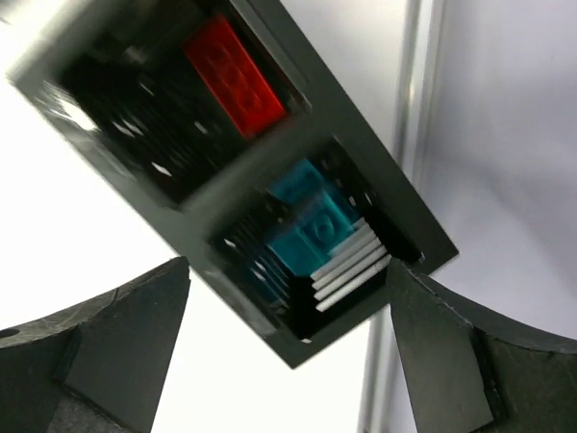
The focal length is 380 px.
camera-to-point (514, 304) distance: 214 millimeters
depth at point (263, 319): 191 millimeters
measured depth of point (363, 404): 377 millimeters
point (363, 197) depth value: 183 millimeters
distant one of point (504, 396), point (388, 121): Point (388, 121)
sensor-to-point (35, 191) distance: 298 millimeters
